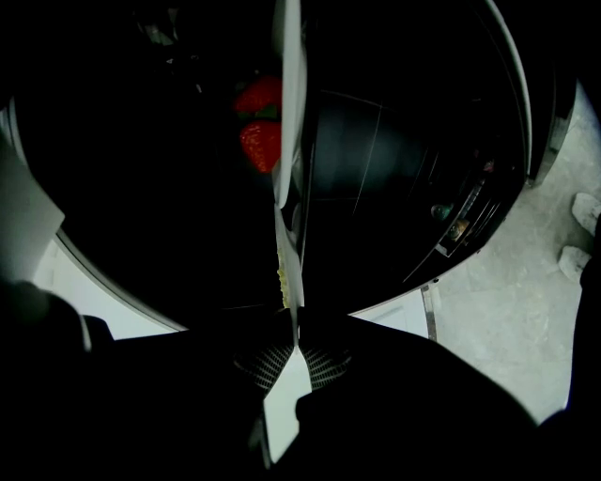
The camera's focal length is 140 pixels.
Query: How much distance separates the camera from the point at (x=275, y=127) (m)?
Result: It's about 0.08 m away.
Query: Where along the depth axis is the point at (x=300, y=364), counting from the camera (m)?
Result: I'd say 0.49 m.
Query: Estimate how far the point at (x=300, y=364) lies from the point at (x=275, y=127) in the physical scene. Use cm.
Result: roughly 73 cm
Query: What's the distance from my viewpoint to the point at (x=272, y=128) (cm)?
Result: Depth: 8 cm.
